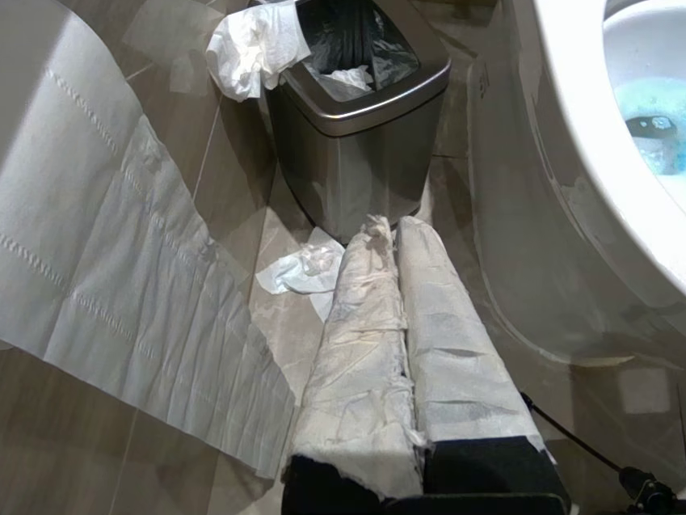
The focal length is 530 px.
| pixel 216,337 depth value | 32.4 cm |
| pixel 29,153 depth value | 14.4 cm |
| pixel 410,128 z distance from camera | 59.6 cm |
| estimated depth of pixel 122,422 | 38.7 cm |
